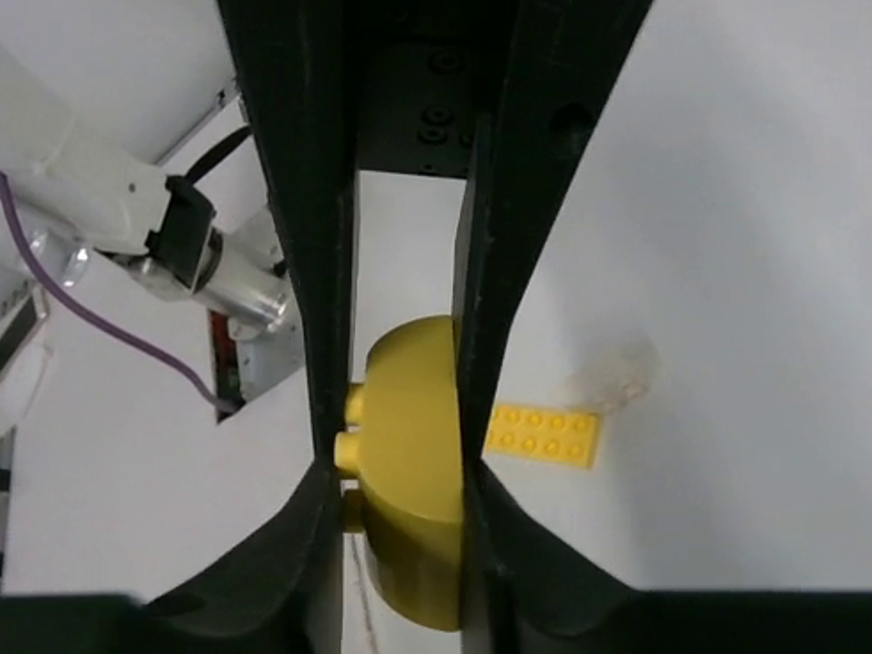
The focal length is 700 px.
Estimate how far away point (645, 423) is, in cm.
40.4
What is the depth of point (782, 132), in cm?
40.8
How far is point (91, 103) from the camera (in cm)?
83.2
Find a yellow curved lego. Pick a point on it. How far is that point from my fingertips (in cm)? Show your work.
Where the fingertips would meet: pixel (403, 473), depth: about 14.9 cm
Yellow curved lego: pixel (400, 452), depth: about 12.9 cm
Ahead = object depth - fingertip depth = 12.9 - 14.9 = -2.0 cm
Right of the fingertips: about 0.0 cm
Down from the fingertips: about -0.7 cm
Distance = sqrt(ahead^2 + right^2 + down^2) = sqrt((-2.0)^2 + 0.0^2 + (-0.7)^2) = 2.1 cm
